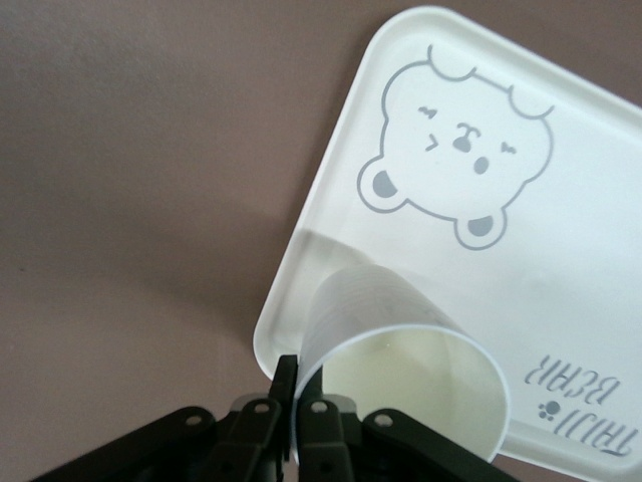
Prompt: Quick one: depth of the spot at <61, 364> in mm? Answer in JSON.
Response: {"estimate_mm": 230}

Prompt: The spot at <122, 366> — depth in mm? Answer in JSON.
Response: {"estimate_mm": 233}

Prompt: Checking: how far is the spot at <215, 262> from my camera right now in mm? Answer in JSON.
Response: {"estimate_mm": 222}

Prompt: How far does the spot at <198, 146> lie from the point of view of this shot in mm? Answer in JSON.
Response: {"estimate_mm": 206}

Prompt: How far is the spot at <122, 137> to the spot at <148, 252> in mm? Answer in JSON.
Response: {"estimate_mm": 63}

Prompt: The spot at <122, 366> to the spot at <61, 364>, how far in mm? Answer in JSON.
Response: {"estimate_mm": 35}

Prompt: What is the Euclidean distance between the spot at <215, 262> and the spot at <198, 146> in mm? Answer in JSON.
Response: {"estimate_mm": 65}

